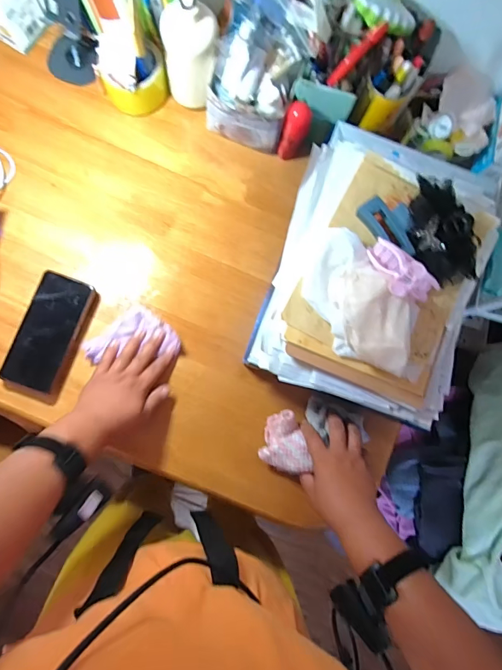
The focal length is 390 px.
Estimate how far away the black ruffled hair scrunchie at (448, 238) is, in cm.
47.6
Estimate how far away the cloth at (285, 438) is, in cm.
55.1
